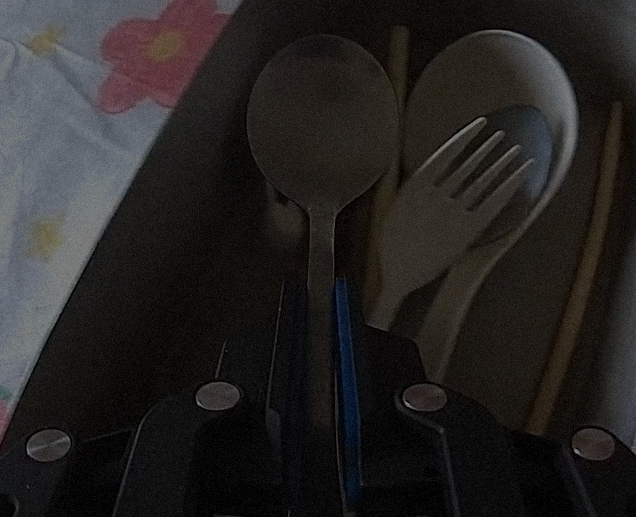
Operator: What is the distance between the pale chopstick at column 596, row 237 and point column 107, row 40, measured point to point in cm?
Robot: A string stretched from the pale chopstick at column 596, row 237 to point column 107, row 40 would measure 21.5 centimeters.
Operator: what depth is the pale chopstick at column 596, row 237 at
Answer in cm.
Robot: Along the camera's viewing axis, the pale chopstick at column 596, row 237 is 14.4 centimeters out.
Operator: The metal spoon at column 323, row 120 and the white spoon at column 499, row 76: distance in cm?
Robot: distance from the metal spoon at column 323, row 120 to the white spoon at column 499, row 76 is roughly 5.2 centimeters
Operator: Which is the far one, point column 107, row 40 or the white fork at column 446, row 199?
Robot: Of point column 107, row 40 and the white fork at column 446, row 199, the one sitting further away is point column 107, row 40.
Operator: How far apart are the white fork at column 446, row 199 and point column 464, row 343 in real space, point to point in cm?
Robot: From the white fork at column 446, row 199 to point column 464, row 343 it is 4.1 centimeters.
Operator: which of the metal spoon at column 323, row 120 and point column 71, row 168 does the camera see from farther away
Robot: In this photo, of the metal spoon at column 323, row 120 and point column 71, row 168, the more distant one is point column 71, row 168.
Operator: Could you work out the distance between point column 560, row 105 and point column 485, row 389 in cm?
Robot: The 3D distance between point column 560, row 105 and point column 485, row 389 comes to 7.9 centimeters.
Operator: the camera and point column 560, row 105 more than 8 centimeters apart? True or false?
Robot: True
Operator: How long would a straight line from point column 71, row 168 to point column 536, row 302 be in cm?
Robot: Point column 536, row 302 lies at a distance from point column 71, row 168 of about 17.3 centimeters.
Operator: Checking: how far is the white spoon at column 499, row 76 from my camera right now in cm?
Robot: In camera coordinates, the white spoon at column 499, row 76 has a depth of 14.0 centimeters.
